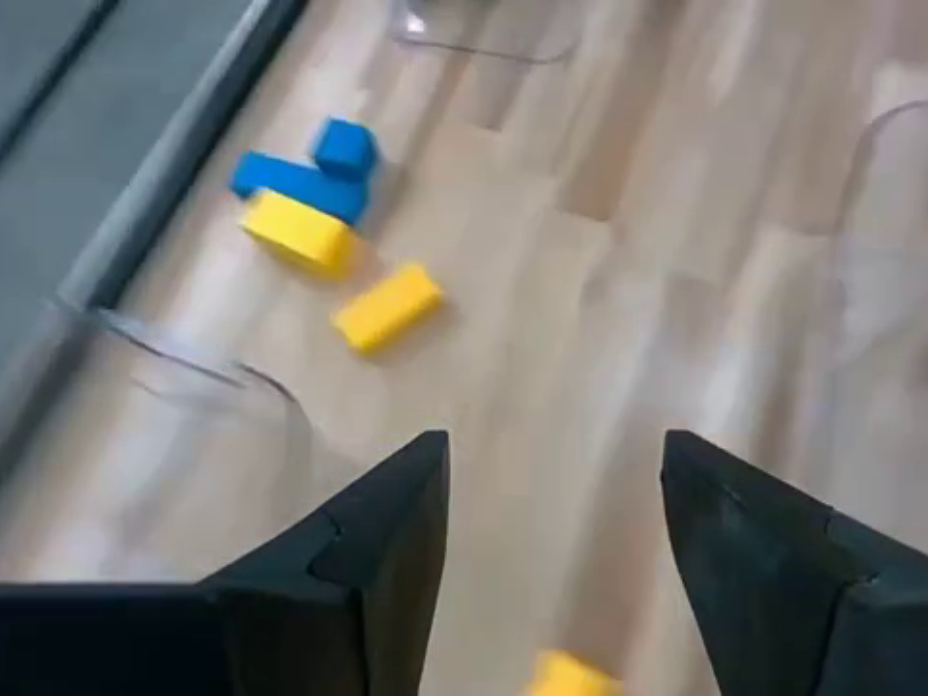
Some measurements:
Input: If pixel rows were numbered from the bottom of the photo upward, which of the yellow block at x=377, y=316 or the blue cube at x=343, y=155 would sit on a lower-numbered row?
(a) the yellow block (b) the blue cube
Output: a
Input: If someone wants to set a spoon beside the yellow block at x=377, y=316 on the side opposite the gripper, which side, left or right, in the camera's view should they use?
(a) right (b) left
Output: b
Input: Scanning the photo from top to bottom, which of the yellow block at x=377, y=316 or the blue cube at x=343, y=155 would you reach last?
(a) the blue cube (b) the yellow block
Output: b
